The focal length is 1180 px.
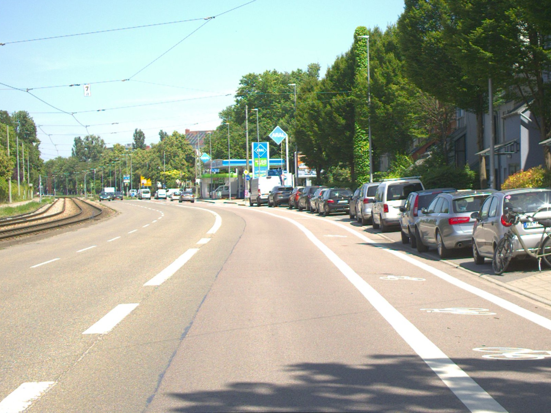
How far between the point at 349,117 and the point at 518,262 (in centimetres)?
5770

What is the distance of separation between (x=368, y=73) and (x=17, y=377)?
60.5 m

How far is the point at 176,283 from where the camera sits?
18.3 meters

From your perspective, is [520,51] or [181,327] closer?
[181,327]

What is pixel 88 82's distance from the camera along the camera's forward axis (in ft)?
160

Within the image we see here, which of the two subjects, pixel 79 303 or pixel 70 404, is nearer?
pixel 70 404

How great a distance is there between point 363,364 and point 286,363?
2.19ft

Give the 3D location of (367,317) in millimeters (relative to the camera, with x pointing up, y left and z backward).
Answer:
(-1313, -1101, -14088)

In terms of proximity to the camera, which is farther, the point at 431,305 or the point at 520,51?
the point at 520,51

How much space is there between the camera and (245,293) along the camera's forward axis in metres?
16.6

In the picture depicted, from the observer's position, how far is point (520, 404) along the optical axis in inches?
334

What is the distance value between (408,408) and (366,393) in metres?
0.64

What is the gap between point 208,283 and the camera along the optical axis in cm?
1840

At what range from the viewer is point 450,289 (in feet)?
60.3

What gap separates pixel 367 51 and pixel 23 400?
70.8 meters

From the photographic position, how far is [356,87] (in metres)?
78.9

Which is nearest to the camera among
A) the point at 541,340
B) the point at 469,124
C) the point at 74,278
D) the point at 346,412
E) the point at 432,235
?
the point at 346,412

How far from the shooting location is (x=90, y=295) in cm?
1671

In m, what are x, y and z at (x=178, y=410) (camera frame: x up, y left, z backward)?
(-1.38, 0.66, -8.03)

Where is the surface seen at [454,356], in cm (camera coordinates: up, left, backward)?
(-137, -163, -1079)

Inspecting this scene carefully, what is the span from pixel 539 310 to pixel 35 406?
8.63 meters

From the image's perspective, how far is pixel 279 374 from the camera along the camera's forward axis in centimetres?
958

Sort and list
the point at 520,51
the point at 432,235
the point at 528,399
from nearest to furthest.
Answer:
the point at 528,399 < the point at 432,235 < the point at 520,51
